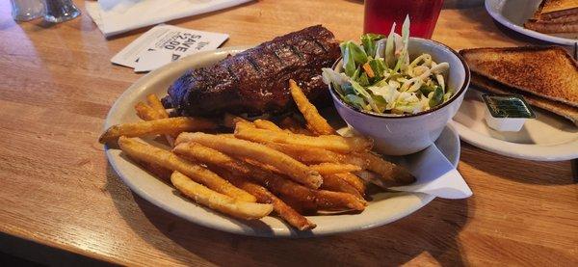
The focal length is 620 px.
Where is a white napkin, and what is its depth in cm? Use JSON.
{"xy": [426, 173], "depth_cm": 52.2}
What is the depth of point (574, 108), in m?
0.625
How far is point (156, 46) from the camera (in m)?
0.839
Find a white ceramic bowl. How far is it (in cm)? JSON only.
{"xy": [413, 123], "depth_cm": 51.3}
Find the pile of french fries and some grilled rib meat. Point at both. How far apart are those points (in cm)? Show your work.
Pile of french fries: at (258, 161), depth ≈ 50.7 cm
Grilled rib meat: at (257, 77), depth ≈ 60.7 cm
Gap across the image ≈ 7.8 cm
Depth gap = 60.7 - 50.7 = 10.0 cm
Total distance = √(gap across the image² + depth gap²) = √(7.8² + 10.0²) = 12.7 cm
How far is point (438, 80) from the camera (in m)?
0.556
